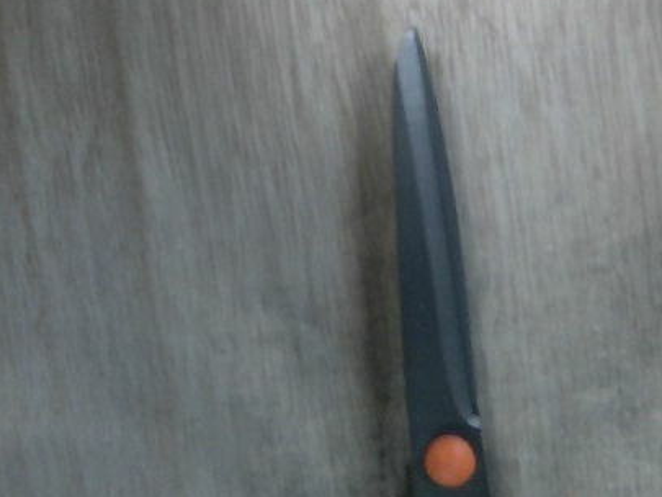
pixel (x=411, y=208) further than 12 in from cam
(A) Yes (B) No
B
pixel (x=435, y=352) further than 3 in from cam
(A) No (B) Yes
B
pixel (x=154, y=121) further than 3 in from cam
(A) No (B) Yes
B
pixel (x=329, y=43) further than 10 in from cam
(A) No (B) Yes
A
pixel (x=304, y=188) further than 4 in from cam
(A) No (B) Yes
B
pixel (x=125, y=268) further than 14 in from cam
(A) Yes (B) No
B
